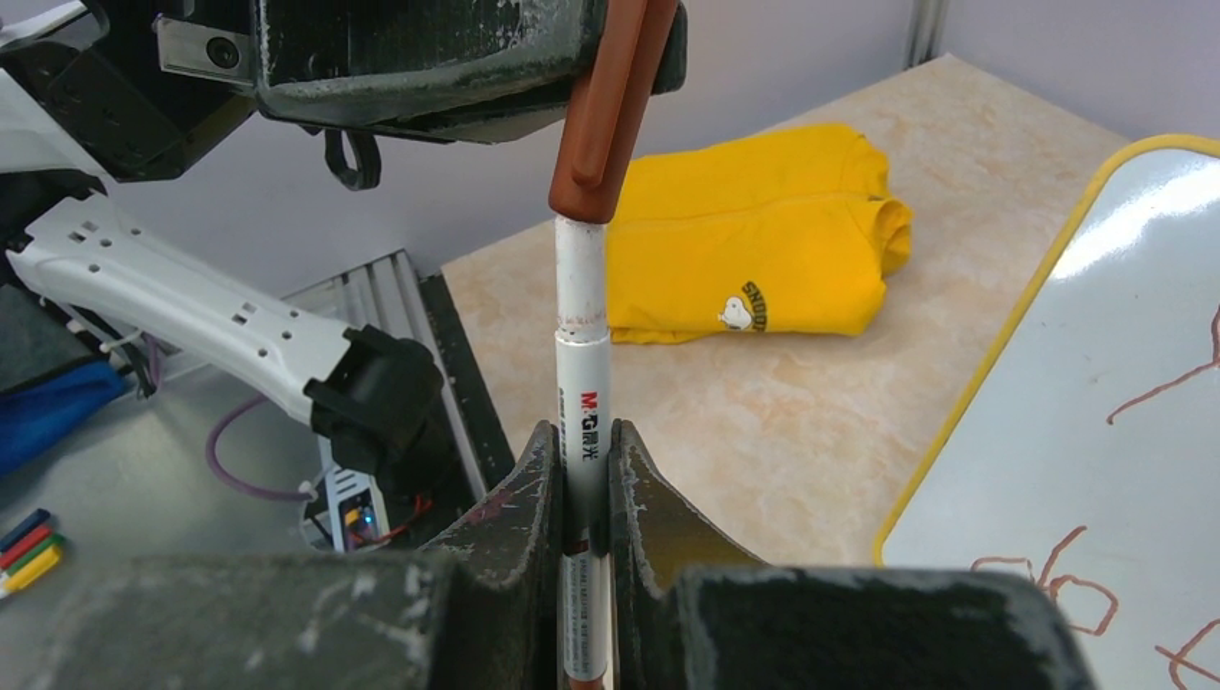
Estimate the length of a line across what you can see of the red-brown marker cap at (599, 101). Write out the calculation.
True size: about 1.1 cm
Opposite edges: (571, 93), (641, 115)
Apparent size = sqrt((641 - 571)^2 + (115 - 93)^2) = 73 px
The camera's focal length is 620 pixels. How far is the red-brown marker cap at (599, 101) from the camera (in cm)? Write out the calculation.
Distance from the camera = focal length * true size / apparent size = 620 * 1.1 / 73 = 9.3 cm
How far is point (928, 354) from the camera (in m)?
0.517
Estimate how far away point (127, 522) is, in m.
0.547
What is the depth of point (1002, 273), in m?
0.557
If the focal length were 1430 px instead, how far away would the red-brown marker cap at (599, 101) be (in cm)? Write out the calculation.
Distance from the camera = focal length * true size / apparent size = 1430 * 1.1 / 73 = 21.5 cm
